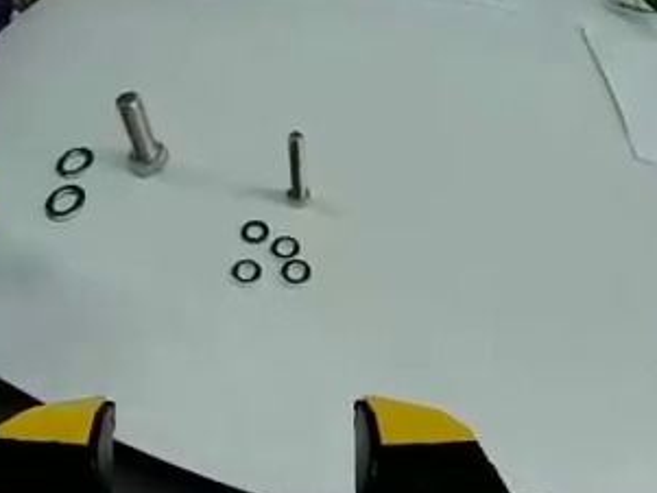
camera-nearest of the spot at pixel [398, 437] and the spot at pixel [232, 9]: The spot at pixel [398, 437]
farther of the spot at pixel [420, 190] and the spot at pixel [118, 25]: The spot at pixel [118, 25]
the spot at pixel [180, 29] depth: 474 millimeters
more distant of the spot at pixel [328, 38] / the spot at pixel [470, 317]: The spot at pixel [328, 38]
